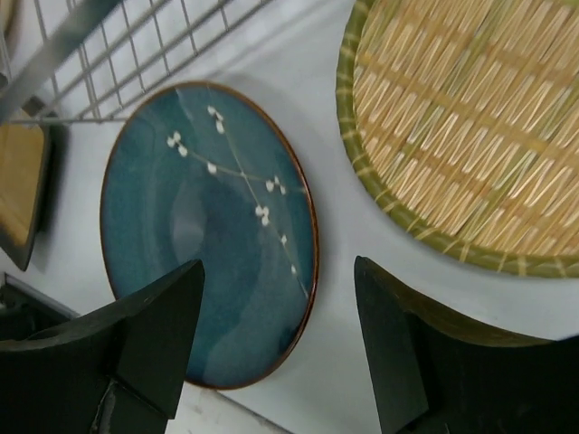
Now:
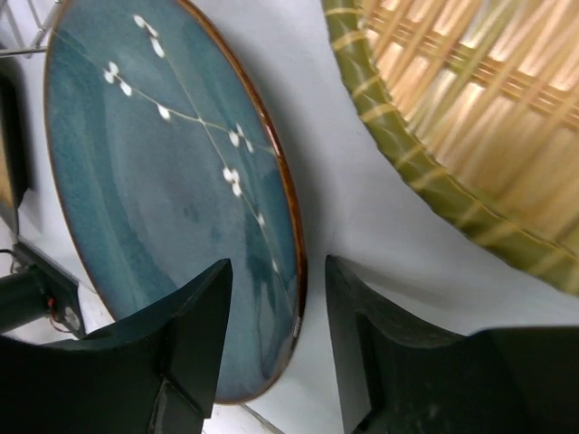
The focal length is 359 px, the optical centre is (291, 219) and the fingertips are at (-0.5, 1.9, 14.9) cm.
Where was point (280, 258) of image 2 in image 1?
[299, 267]
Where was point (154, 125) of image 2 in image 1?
[201, 176]
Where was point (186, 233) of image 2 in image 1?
[214, 257]
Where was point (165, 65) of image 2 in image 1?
[222, 138]
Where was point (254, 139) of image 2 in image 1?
[288, 185]
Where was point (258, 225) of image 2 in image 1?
[281, 244]
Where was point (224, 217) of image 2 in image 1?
[251, 242]
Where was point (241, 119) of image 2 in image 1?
[279, 173]
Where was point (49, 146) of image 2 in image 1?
[103, 188]
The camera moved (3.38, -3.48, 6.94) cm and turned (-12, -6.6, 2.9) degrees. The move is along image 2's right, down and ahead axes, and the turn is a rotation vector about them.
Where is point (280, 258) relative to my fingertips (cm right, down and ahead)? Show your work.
Same point in image 1: (299, 267)
Lens distortion: small
Corrected for the turn = (299, 267) rotated by (12, 6.6, -2.9) degrees = (341, 190)
Shift in y = 190 - 258 = -68 px
Pixels from centre = 190 - 219 = -29 px
Depth = (focal length * move down - pixels from centre * move ahead) / shift = (359 * (-3.48) - (-29) * 6.94) / (-68) = (-1249.32 - (-201.26)) / (-68) = -1048.06 / (-68) = 15.4 cm
Right of the camera = (x - centre x) * depth / focal length = (280 - 291) * 15.4 / 359 = -0.5 cm
Down from the camera = (y - centre y) * depth / focal length = (258 - 219) * 15.4 / 359 = 1.7 cm
From the fingertips = (right, down, depth) - fingertips = (-0.5, 1.7, 15.4) - (-0.5, 1.9, 14.9) = (0.0, -0.2, 0.5) cm
Between the fingers? yes
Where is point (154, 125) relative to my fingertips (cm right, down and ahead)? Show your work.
Same point in image 1: (201, 176)
Lens distortion: small
Corrected for the turn = (201, 176) rotated by (12, 6.6, -2.9) degrees = (237, 102)
Shift in x = 237 - 154 = 83 px
Pixels from centre = 237 - 291 = -54 px
Depth = (focal length * move right - pixels from centre * move ahead) / shift = (359 * 3.38 - (-54) * 6.94) / 83 = (1213.42 - (-374.76)) / 83 = 1588.18 / 83 = 19.1 cm
Right of the camera = (x - centre x) * depth / focal length = (154 - 291) * 19.1 / 359 = -7.3 cm
Down from the camera = (y - centre y) * depth / focal length = (125 - 219) * 19.1 / 359 = -5.0 cm
From the fingertips = (right, down, depth) - fingertips = (-7.3, -5.0, 19.1) - (-0.5, 1.9, 14.9) = (-6.8, -6.9, 4.2) cm
Between the fingers? no
